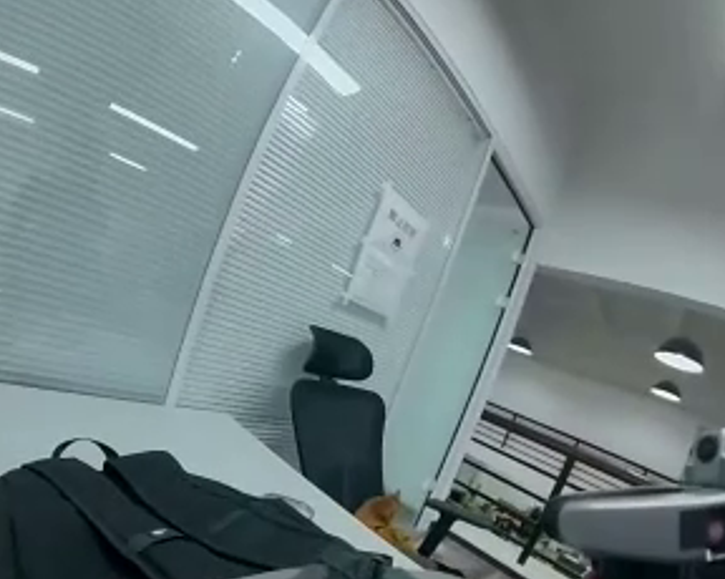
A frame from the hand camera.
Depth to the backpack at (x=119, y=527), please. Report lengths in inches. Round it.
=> 10 inches
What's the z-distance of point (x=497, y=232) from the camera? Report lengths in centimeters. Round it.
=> 237 centimeters
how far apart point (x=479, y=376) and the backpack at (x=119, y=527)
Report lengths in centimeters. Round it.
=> 249 centimeters
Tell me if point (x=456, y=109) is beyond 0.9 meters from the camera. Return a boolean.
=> true
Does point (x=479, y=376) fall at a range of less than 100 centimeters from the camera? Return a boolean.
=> false
